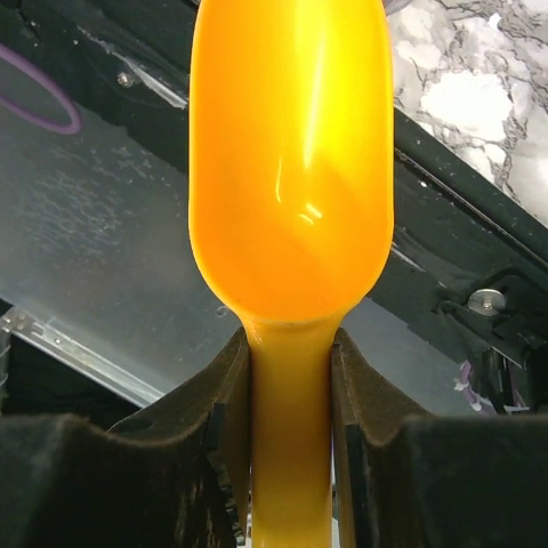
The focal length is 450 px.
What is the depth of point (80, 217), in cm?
45.5
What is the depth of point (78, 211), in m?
0.450
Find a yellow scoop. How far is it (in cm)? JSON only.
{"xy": [292, 79], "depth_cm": 11.4}
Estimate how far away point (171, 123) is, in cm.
35.0
